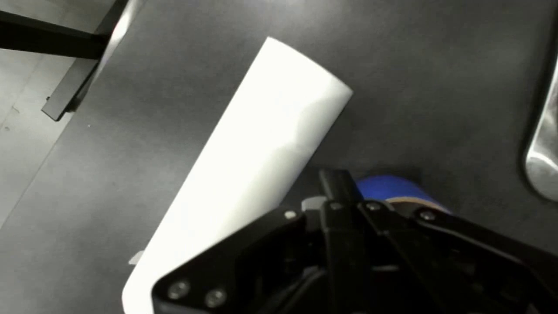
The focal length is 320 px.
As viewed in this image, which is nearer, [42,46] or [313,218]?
[313,218]

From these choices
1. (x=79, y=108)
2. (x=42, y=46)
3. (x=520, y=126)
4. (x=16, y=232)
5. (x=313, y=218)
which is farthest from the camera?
(x=42, y=46)

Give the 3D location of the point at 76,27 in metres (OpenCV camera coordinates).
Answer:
(-0.665, -0.425, 1.045)

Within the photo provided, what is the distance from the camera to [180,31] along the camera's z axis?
0.238 metres

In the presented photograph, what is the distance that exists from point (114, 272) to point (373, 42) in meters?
0.287

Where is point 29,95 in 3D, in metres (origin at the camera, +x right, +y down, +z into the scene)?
(-0.895, -0.224, 1.146)

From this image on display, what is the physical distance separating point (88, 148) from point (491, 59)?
31.3 cm

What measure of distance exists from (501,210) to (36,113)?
1.407 m

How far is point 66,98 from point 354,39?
1.145 m

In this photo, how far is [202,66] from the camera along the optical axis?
0.798ft

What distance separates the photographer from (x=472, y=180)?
246 mm

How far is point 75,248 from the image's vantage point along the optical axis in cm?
27.8

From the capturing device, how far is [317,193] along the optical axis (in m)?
0.260

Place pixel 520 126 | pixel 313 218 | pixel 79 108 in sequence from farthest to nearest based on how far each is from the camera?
pixel 79 108, pixel 520 126, pixel 313 218

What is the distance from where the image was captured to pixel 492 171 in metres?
0.243

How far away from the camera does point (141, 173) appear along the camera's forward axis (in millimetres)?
264

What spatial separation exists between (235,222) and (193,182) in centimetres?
3.8

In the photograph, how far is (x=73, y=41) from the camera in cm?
88.4

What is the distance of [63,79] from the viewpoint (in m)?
1.054

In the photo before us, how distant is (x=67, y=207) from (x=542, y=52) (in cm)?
38.1

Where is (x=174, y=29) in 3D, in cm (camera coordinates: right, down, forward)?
(-7.9, -9.6, 23.8)

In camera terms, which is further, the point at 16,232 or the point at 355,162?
the point at 16,232

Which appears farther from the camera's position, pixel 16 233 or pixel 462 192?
pixel 16 233
